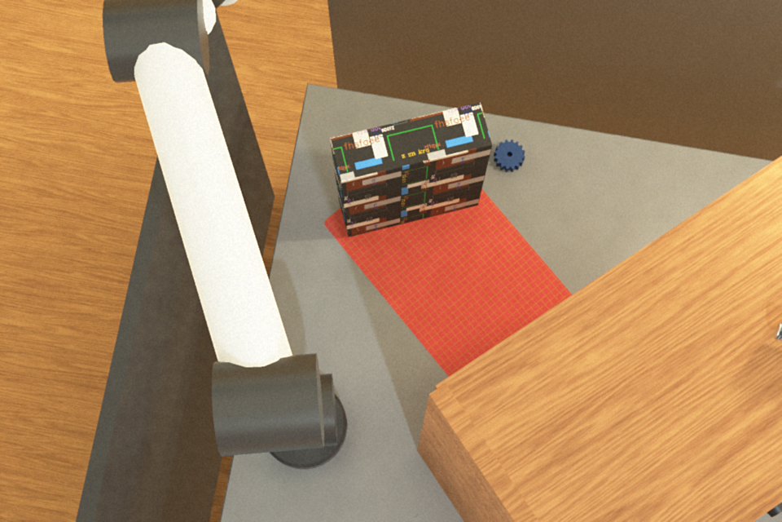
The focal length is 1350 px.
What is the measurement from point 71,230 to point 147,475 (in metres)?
0.907

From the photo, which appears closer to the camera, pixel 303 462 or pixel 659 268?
pixel 659 268

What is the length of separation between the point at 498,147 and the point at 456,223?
4.79 inches

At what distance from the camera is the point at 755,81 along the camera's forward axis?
210.0 centimetres

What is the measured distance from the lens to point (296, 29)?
8.863 ft

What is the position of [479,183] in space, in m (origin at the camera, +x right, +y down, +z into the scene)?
(0.116, -0.101, 1.777)

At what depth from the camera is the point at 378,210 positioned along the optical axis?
1776 mm

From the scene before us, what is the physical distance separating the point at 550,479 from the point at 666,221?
0.763 meters

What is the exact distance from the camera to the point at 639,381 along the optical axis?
1.224 meters

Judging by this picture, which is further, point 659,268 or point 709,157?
point 709,157

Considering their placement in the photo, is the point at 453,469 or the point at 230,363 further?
the point at 453,469

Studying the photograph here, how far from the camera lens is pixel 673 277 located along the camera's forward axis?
4.086 ft

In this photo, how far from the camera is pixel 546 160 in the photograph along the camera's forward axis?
1903 millimetres

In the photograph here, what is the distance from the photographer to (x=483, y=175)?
1743mm

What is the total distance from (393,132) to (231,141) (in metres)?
0.480

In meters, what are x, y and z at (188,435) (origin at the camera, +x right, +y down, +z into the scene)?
(-0.315, 0.270, 2.098)

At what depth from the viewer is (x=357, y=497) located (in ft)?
5.904
